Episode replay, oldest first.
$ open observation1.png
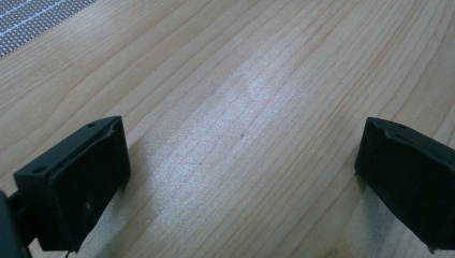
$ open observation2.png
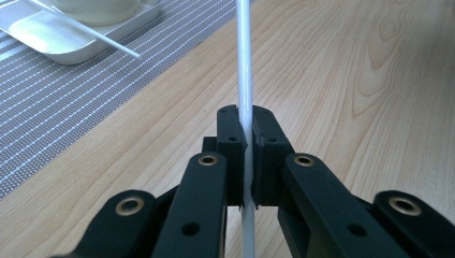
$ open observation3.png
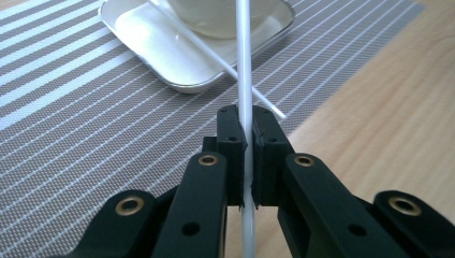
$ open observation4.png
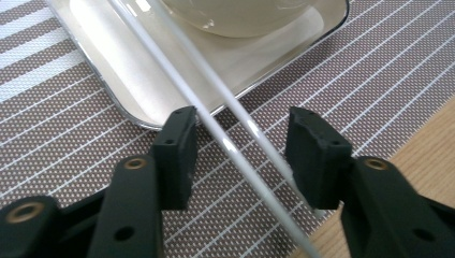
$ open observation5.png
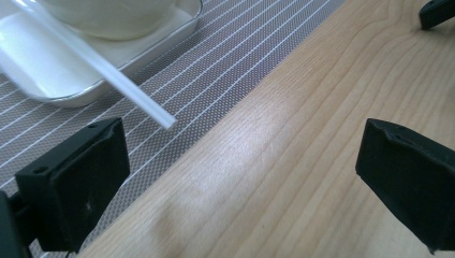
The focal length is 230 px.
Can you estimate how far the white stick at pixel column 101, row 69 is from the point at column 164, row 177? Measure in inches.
3.2 inches
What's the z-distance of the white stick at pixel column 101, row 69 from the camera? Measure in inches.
5.9 inches
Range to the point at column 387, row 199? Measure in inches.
3.0 inches
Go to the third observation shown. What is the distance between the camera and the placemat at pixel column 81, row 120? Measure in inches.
7.3 inches
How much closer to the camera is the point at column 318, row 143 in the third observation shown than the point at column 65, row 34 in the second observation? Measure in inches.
3.1 inches
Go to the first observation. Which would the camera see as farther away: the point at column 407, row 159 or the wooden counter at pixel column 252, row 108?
the wooden counter at pixel column 252, row 108
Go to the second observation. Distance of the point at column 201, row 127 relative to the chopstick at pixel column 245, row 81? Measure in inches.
3.8 inches
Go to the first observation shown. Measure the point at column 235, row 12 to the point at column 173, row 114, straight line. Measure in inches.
2.8 inches
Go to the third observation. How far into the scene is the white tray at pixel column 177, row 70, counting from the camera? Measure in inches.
8.2 inches
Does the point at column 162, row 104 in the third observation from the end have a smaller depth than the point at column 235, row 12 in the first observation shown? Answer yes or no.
no
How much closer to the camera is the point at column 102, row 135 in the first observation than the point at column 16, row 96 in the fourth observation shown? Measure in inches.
2.2 inches
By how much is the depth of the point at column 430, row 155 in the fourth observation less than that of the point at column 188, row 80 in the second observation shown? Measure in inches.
3.6 inches
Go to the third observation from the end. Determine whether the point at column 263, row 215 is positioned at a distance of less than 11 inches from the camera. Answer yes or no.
yes
